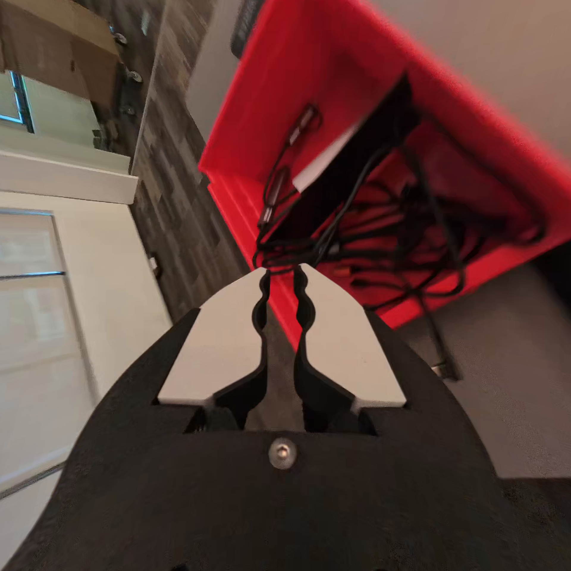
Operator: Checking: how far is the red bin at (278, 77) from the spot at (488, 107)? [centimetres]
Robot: 22.2 centimetres.
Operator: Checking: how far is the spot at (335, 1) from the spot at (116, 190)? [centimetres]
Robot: 332.4 centimetres.
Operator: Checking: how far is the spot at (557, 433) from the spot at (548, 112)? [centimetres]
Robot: 24.8 centimetres.
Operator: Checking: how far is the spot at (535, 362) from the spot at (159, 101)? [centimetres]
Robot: 294.5 centimetres.
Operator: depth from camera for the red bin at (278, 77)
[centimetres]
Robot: 26.2 centimetres.
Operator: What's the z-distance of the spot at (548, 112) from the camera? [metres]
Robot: 0.177 metres.
